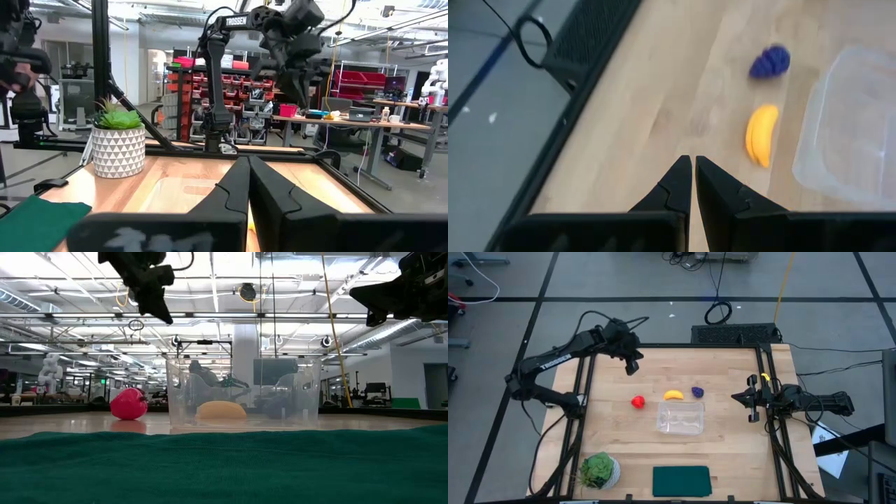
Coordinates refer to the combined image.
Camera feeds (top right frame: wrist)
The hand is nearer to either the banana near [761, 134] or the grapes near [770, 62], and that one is the banana.
